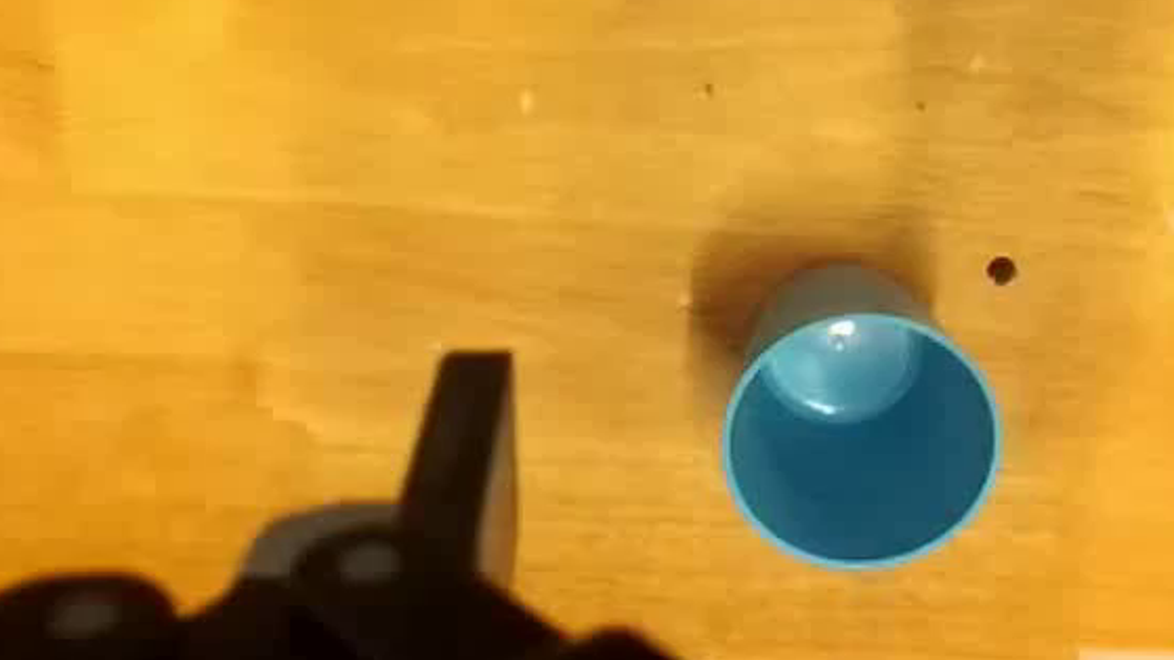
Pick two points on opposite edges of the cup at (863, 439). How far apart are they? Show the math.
True span: about 8.3 cm
Opposite edges: (723, 448), (998, 432)
Apparent span = sqrt((998 - 723)^2 + (448 - 432)^2) = 275 px
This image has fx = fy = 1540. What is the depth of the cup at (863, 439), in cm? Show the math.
Distance = focal length * true span / apparent span = 1540 * 8.3 / 275 = 46.5 cm
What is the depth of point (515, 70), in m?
0.491
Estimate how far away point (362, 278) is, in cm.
51.5
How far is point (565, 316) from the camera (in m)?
0.514
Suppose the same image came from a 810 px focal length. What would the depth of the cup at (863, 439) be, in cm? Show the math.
Distance = focal length * true span / apparent span = 810 * 8.3 / 275 = 24.4 cm
